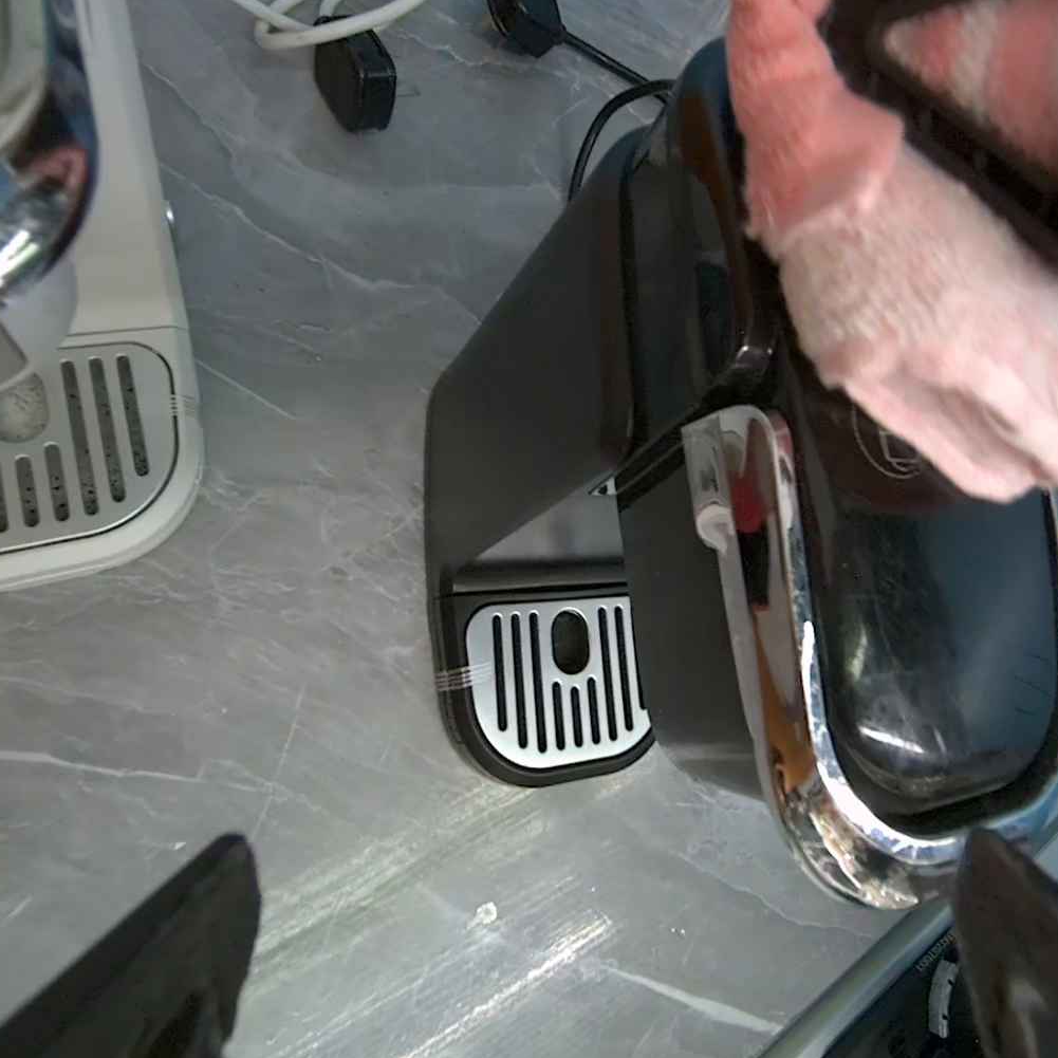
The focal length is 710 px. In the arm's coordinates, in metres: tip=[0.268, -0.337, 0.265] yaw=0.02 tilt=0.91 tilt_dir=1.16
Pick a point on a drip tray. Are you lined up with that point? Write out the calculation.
Drip tray: at (552, 680)
Going straight down, the gripper lands at: (332, 773)
Error right in the image ≈ 0.090 m
Error up in the image ≈ 0.037 m
Image right, in the arm's axes = (cos(yaw), sin(yaw)) = (cos(0.02), sin(0.02)) = (1.000, 0.020)
Image up, in the arm's axes = (-sin(yaw), cos(yaw)) = (-0.020, 1.000)
Move = error right · image right + error up · image up = 0.090 · (1.000, 0.020) + 0.037 · (-0.020, 1.000) = (0.089, 0.039) m
Goal = tip + move = (0.268, -0.337) + (0.089, 0.039) = (0.357, -0.298) m
Distance to move = √(0.089² + 0.039²) = 0.097 m
Lined up (within 0.02 m)? 0.097 ≥ 0.02, so no
